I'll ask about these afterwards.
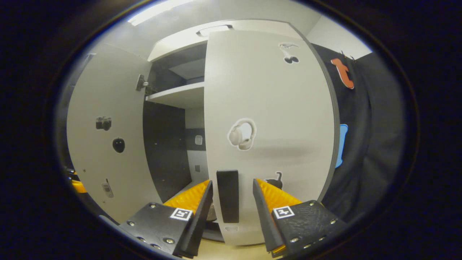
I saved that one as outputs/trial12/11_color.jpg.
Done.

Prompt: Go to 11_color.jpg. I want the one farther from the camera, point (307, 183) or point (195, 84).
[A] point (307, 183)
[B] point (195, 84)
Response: B

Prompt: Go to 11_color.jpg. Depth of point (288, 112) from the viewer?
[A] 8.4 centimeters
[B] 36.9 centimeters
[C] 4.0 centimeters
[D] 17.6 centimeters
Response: D

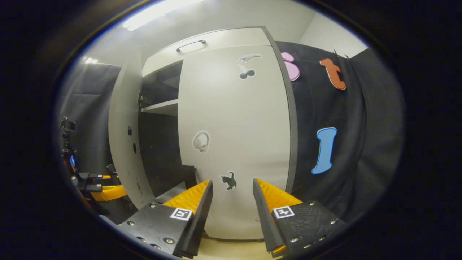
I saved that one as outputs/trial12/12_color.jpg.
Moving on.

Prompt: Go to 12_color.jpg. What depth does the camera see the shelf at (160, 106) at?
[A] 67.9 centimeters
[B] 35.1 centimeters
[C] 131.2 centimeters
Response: B

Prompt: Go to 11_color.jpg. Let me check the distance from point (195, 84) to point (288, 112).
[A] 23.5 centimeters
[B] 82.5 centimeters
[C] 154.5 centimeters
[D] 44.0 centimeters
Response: A

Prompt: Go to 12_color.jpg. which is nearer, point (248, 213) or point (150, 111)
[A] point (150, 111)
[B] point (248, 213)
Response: B

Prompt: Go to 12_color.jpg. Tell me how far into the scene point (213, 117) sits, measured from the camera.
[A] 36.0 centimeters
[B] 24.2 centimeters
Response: B

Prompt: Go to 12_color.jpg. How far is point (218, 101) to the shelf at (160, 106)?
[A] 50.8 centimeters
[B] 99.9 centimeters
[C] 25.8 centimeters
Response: C

